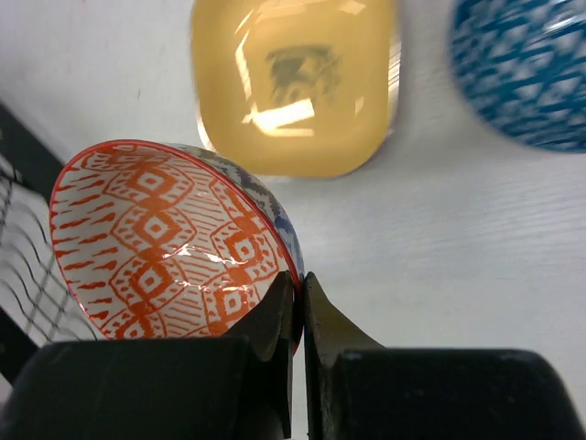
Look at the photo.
**Question:** Is the red bowl @ (169, 242) nearer to the point the photo was taken from than the yellow plate @ (298, 82)?
**Answer:** Yes.

**Question:** If I drew a straight line from the red bowl @ (169, 242) to the blue bowl @ (526, 74), how long would it be?
**Answer:** 8.9 in.

**Question:** I want to know how far point (499, 18) is from the camera.
**Answer:** 8.4 in.

**Question:** How far is point (524, 163) to the yellow plate @ (298, 82)?
**Answer:** 6.5 in.

**Question:** In this picture, how far from the camera is point (369, 86)?
**Answer:** 9.6 in.

**Question:** Is point (148, 167) or is the blue bowl @ (526, 74) the farther one from the camera?
**Answer:** The blue bowl @ (526, 74).

**Question:** Which has the larger depth value, point (422, 167) or point (255, 320)?
**Answer:** Point (422, 167).

